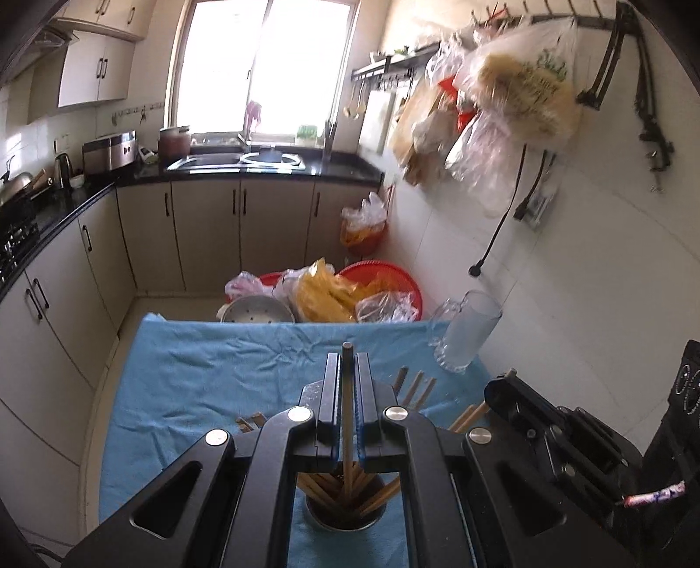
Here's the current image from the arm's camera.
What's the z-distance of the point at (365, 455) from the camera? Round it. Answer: about 7 centimetres
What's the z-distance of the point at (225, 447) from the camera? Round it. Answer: about 6 centimetres
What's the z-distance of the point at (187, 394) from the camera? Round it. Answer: about 34 centimetres
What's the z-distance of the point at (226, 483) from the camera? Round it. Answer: about 6 centimetres
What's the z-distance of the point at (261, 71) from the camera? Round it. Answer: about 125 centimetres
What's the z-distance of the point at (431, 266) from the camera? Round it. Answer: about 92 centimetres
